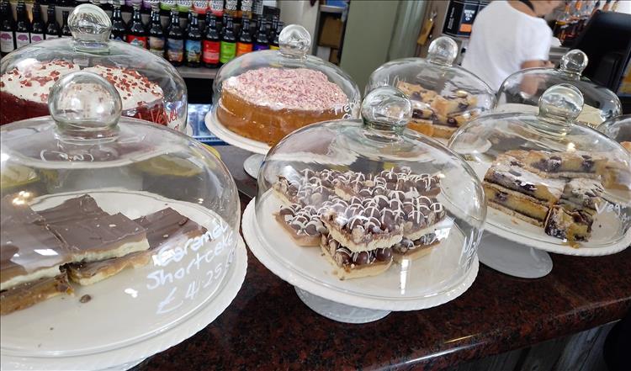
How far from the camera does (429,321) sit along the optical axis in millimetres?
1245

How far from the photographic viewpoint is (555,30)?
4824 millimetres

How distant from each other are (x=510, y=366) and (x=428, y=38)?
3984mm

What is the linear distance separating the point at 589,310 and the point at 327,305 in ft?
2.59

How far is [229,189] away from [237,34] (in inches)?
100

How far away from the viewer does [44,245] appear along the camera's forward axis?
86cm

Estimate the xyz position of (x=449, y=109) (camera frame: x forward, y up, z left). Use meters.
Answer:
(2.26, 0.36, -0.63)

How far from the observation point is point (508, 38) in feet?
10.5

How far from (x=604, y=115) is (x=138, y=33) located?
270 centimetres

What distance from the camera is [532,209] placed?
153 centimetres

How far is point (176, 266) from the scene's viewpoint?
969 mm

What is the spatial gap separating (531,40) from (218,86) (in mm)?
2234

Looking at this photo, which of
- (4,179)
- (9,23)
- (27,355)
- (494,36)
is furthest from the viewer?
(494,36)

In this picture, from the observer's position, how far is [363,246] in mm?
1142

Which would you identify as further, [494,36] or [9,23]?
[494,36]

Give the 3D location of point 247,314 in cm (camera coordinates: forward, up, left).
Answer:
(116, -31, 16)

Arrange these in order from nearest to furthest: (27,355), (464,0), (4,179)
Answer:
(27,355), (4,179), (464,0)

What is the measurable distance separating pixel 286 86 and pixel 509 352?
1.24 meters

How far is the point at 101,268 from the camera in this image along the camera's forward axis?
3.01 ft

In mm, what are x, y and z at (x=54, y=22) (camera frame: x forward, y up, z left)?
(2852, 969, 1551)

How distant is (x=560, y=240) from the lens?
1.45m

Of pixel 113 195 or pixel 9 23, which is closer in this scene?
pixel 113 195

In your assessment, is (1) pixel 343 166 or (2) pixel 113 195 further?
(1) pixel 343 166
